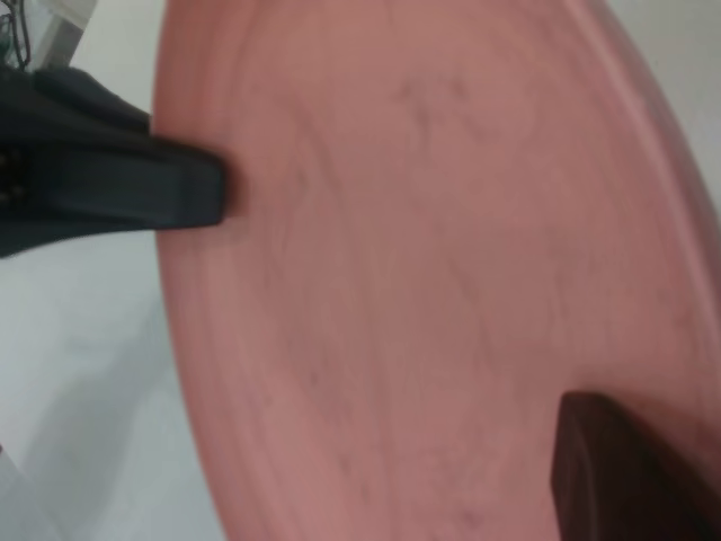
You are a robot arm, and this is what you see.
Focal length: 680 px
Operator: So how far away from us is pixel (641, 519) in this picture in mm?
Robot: 86 millimeters
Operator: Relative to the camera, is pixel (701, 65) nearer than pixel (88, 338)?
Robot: Yes
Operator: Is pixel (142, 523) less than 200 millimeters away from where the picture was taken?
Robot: No
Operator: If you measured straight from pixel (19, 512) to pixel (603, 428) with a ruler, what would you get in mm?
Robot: 546 millimeters
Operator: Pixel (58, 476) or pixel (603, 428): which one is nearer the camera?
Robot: Pixel (603, 428)
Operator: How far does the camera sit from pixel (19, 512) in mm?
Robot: 537 millimeters
